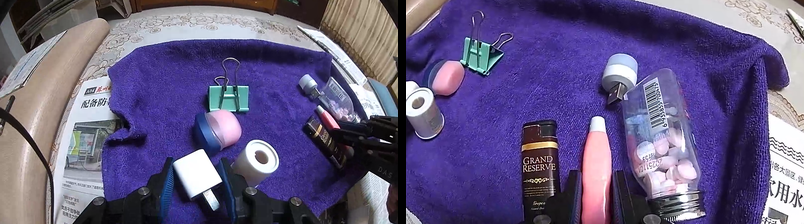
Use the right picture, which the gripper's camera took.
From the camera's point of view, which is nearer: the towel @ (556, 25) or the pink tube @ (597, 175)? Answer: pink tube
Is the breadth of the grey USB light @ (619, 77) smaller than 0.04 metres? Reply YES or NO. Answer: YES
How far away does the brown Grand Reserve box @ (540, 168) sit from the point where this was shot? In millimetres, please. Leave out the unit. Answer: 123
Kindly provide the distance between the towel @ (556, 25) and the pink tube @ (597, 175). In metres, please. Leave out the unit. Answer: 0.151
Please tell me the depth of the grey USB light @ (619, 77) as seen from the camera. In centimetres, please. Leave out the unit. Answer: 13.9
